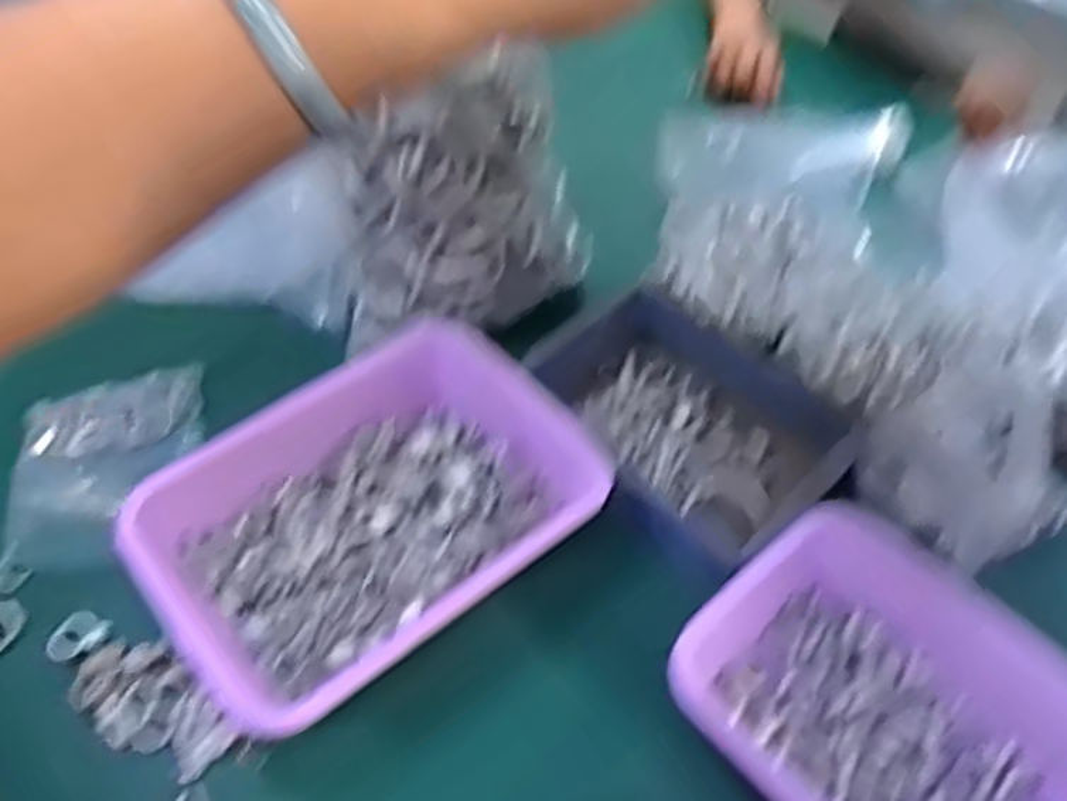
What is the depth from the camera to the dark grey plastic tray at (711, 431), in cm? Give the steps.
Edge pixels: (578, 314), (769, 541)
True size across the line of sight ≈ 24.5 cm
Size in the image = sqrt((769 - 578)^2 + (541 - 314)^2) = 297 px
Focal length ≈ 890 px
Distance = focal length * true size / size in the image = 890 * 24.5 / 297 = 73.4 cm
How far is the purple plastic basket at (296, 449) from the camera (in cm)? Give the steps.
Edge pixels: (175, 652), (541, 385)
True size across the line of sight ≈ 34.1 cm
Size in the image = sqrt((541 - 175)^2 + (652 - 385)^2) = 453 px
Distance = focal length * true size / size in the image = 890 * 34.1 / 453 = 67.0 cm
